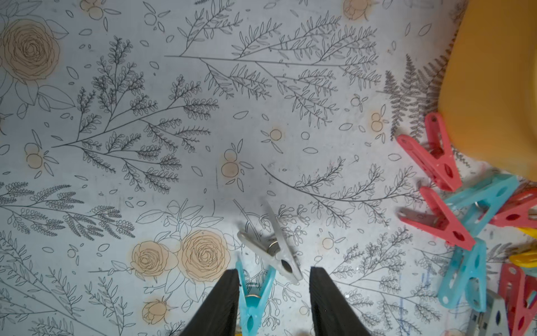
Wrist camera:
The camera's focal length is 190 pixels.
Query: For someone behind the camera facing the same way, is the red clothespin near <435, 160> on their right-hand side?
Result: Yes
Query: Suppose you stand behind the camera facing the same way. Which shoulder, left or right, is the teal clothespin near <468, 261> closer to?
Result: Right
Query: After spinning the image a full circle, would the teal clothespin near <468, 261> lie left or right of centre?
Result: Right
